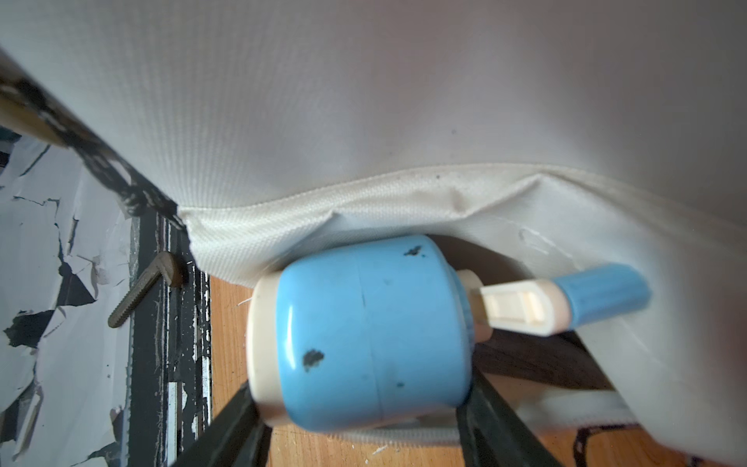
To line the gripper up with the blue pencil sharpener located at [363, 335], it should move 0.1cm left and 3.1cm up.
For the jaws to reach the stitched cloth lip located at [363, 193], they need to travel 0.1cm left, 6.3cm up and 0.8cm forward.
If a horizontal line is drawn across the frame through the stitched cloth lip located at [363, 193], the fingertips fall below it.
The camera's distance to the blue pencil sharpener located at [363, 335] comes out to 7.2cm.
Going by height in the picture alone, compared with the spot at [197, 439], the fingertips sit higher.
